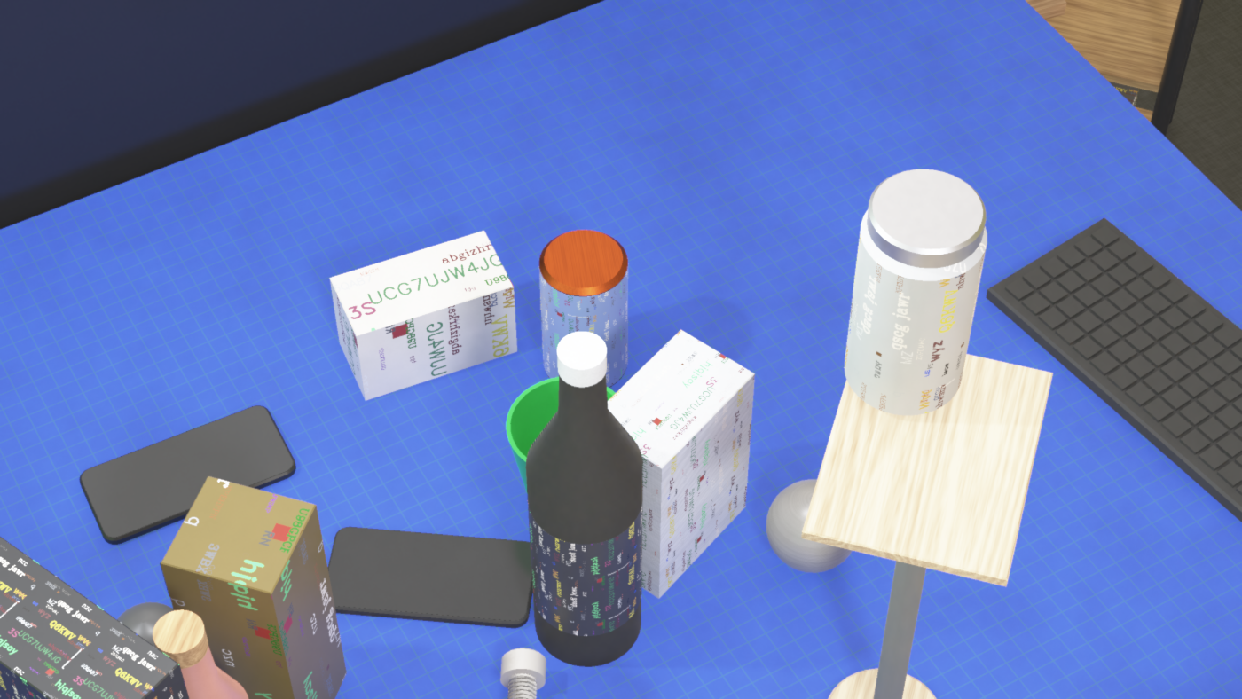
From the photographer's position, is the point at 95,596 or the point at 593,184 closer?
the point at 95,596

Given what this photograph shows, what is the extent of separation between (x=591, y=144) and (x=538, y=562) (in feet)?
1.680

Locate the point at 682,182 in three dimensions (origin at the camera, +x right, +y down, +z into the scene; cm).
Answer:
(5.2, -14.0, 186.4)

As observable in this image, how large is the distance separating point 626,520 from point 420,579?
21.9 centimetres

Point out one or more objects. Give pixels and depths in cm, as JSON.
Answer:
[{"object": "phone", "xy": [181, 471], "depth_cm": 166.2}, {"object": "jar", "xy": [915, 291], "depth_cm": 121.8}]

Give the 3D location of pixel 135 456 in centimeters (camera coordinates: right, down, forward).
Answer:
(-36.4, 8.0, 167.1)

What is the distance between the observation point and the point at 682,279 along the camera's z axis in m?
1.795

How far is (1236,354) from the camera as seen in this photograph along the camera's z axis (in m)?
1.723

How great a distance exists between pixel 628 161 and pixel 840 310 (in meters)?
0.236

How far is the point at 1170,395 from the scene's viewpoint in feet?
5.565

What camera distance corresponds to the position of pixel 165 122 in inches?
73.50

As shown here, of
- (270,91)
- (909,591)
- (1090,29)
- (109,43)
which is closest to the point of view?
(909,591)

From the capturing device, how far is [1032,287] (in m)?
1.770

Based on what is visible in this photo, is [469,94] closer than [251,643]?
No

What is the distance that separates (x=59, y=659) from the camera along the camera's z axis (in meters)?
1.211

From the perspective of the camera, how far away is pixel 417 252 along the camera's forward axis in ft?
5.602

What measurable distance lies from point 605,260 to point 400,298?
16.0 centimetres

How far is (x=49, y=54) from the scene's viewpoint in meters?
1.755
